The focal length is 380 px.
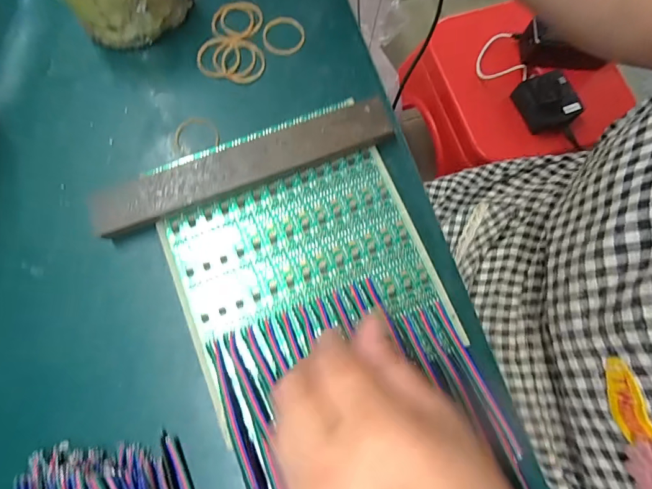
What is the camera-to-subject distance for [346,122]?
0.266 metres

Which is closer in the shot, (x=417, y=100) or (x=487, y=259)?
(x=487, y=259)

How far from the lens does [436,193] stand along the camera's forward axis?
0.413m

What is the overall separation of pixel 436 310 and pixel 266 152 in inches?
6.12

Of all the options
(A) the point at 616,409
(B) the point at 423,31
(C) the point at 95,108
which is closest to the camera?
(A) the point at 616,409

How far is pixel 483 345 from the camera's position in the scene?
0.855ft

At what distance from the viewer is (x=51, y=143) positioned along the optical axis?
276 mm

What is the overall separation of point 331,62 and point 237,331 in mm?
215

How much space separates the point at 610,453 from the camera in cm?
19.1

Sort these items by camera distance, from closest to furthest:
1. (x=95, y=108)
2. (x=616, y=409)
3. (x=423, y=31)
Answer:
(x=616, y=409) < (x=95, y=108) < (x=423, y=31)

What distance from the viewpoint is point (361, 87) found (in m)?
0.293

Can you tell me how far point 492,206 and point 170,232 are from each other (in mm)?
269

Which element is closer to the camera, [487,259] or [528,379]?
[528,379]

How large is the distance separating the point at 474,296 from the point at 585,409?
11.3 cm

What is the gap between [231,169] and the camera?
0.258m

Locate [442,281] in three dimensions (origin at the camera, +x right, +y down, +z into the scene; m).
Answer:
(0.079, 0.025, 0.259)

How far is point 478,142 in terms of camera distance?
0.590 metres

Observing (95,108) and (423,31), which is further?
(423,31)

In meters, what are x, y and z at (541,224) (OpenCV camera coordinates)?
(0.168, -0.015, 0.299)

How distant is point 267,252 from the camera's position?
26.2 centimetres

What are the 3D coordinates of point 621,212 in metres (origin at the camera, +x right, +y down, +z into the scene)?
(0.147, -0.016, 0.190)

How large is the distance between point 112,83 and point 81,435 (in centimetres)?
24.9

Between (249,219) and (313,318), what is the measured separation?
8.1 cm
